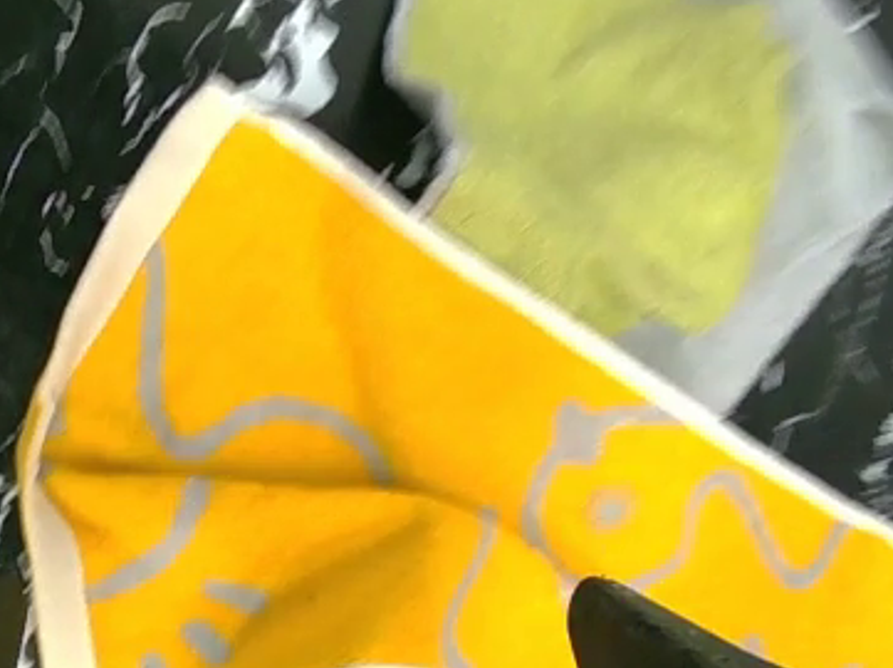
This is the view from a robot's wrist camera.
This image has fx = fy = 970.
how far left or right do the fingers have to go to be in line with the towel @ (614, 55)
Answer in inches. A rough figure will do. Return JSON. Count right as positive.
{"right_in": 4}
Report the distance the towel @ (614, 55) lies ahead of the fingertips along the gripper's heading. Answer in inches. A rough figure will do. Return JSON.
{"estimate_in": 10}
